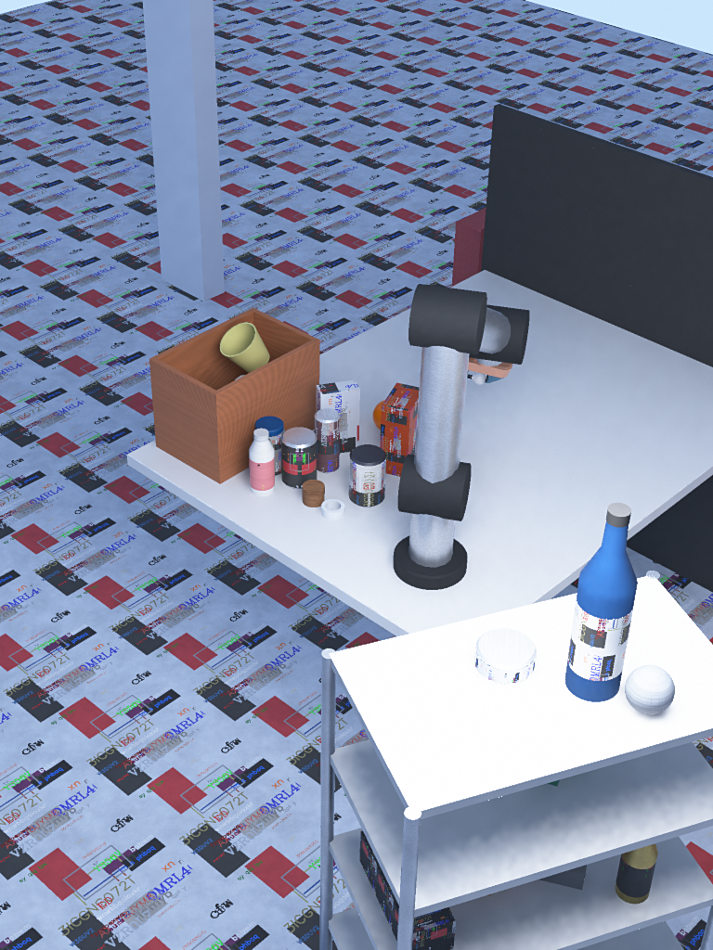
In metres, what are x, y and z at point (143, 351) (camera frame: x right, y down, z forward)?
(-0.688, -0.400, 4.614)

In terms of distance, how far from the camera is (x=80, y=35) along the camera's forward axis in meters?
7.06

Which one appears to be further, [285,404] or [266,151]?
[266,151]

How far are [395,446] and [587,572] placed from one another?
3.742 feet

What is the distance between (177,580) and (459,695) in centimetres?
183.1

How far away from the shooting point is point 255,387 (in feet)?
9.59

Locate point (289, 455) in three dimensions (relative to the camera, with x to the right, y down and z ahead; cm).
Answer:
(-13.7, -4.1, 291.0)

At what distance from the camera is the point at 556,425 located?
3170 mm

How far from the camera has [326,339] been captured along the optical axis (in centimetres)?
469.8

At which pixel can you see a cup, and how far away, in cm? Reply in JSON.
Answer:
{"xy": [244, 347], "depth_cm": 306.7}

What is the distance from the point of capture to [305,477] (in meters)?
2.94

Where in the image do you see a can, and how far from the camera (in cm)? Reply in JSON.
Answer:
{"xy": [299, 456], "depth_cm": 290.6}

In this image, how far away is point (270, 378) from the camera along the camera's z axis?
294.8 cm

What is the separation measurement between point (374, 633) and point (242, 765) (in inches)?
21.03

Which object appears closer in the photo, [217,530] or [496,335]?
[496,335]

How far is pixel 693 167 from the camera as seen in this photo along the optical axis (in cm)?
589.0

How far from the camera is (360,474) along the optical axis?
112.71 inches

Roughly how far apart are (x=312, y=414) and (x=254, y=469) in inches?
10.57

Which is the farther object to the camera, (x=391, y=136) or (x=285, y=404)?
(x=391, y=136)
